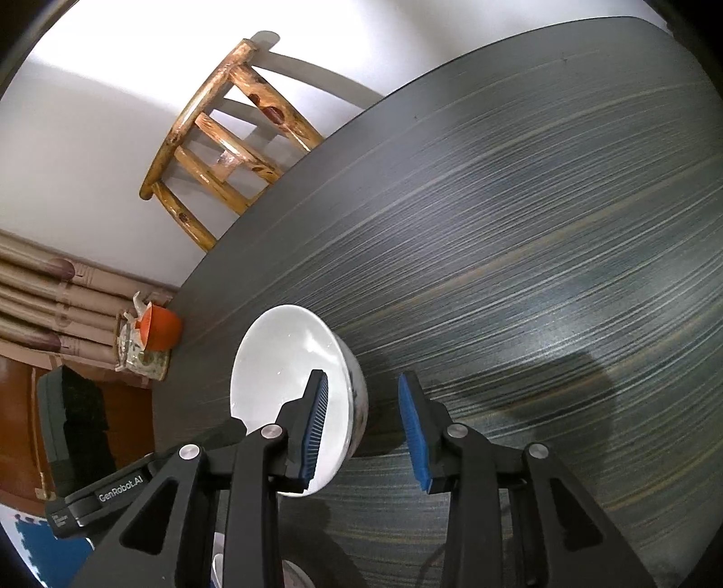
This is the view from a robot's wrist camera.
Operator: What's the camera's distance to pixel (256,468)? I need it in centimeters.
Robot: roughly 6.0 cm
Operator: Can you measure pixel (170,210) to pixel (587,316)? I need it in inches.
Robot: roughly 25.4 in
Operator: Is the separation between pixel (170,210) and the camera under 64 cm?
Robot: yes
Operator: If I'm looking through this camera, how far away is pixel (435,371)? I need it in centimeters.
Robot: roughly 14.9 cm
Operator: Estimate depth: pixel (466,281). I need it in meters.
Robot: roughly 0.150 m
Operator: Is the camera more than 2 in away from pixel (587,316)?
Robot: yes
